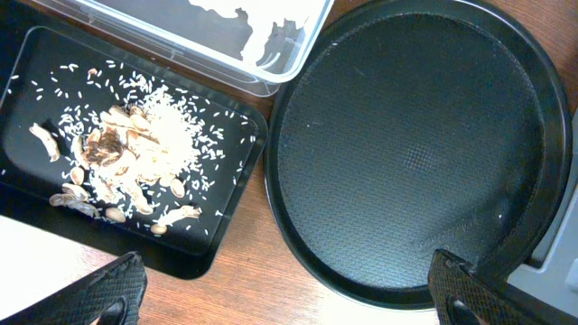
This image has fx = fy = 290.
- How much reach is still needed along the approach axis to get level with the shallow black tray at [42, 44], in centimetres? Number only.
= 24.0
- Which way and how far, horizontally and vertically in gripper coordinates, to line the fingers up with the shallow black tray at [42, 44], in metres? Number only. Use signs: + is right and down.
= -0.246, -0.051
